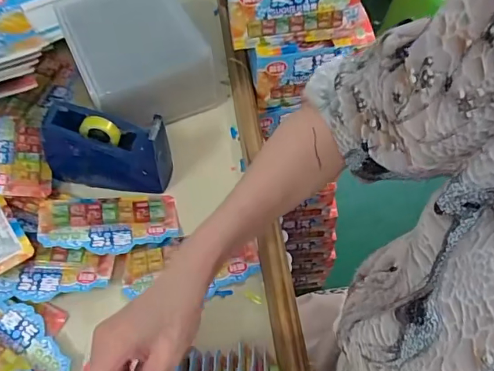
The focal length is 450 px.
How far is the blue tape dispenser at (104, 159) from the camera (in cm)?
50.9
